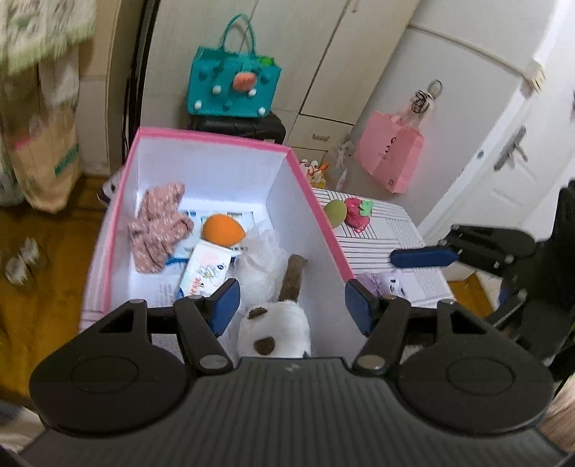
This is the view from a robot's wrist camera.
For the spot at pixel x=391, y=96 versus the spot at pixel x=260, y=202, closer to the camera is the spot at pixel x=260, y=202.
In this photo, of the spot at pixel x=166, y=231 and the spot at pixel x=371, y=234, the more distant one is the spot at pixel x=371, y=234.
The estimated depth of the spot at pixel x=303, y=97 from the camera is 108.2 centimetres.
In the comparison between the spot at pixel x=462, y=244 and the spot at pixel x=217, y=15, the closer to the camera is the spot at pixel x=462, y=244.
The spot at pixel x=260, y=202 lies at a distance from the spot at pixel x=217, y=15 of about 75.6 centimetres.
